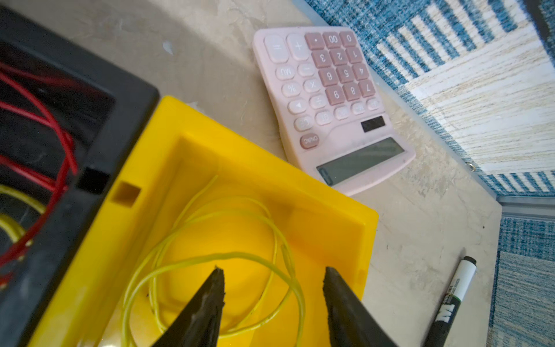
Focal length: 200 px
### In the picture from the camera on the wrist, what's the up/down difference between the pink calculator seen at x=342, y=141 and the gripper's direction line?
3.2 cm up

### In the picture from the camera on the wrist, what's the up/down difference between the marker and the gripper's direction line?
16.7 cm down

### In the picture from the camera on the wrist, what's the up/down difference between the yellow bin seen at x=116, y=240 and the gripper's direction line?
4.0 cm up

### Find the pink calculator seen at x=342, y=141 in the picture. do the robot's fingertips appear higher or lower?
lower

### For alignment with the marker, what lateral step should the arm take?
24.3 cm to the right

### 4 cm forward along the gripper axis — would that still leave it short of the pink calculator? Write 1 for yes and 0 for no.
1

